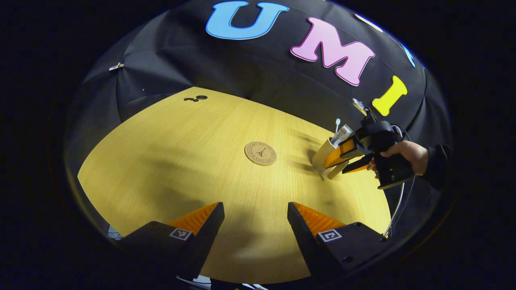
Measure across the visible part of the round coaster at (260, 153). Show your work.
Actual size ≈ 9.0 cm
Edges: (245, 148), (275, 158)
Apparent size = √((275 − 245)² + (158 − 148)²) = 32 px
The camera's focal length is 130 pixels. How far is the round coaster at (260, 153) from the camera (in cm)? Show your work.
Distance from the camera = focal length × actual size / apparent size = 130 × 9.0 / 32 = 36.6 cm
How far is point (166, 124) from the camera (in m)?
0.317
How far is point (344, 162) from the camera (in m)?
0.287
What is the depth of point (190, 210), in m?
0.178
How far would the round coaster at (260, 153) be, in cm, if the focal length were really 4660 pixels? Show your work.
Distance from the camera = focal length × actual size / apparent size = 4660 × 9.0 / 32 = 1310.6 cm
